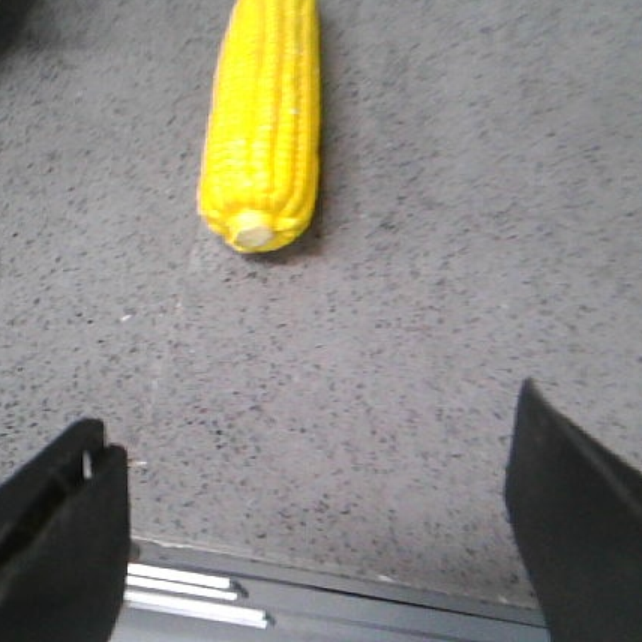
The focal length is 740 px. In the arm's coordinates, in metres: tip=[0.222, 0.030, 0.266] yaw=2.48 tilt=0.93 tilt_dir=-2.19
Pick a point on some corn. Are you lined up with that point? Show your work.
Corn: at (261, 165)
Spot straight below the gripper: (346, 614)
Offset right in the picture ≈ -0.025 m
Offset up in the picture ≈ 0.151 m
Picture right, in the arm's axes = (cos(yaw), sin(yaw)) = (cos(2.48), sin(2.48)) = (-0.789, 0.614)
Picture up, in the arm's axes = (-sin(yaw), cos(yaw)) = (-0.614, -0.789)
Move = offset right * picture right + offset up * picture up = -0.025 * (-0.789, 0.614) + 0.151 * (-0.614, -0.789) = (-0.073, -0.134) m
Target = tip + move = (0.222, 0.030) + (-0.073, -0.134) = (0.149, -0.104) m
Distance to move = sqrt((-0.073)^2 + (-0.134)^2) = 0.153 m
Lined up (within 0.02 m)? 0.153 >= 0.02, so no
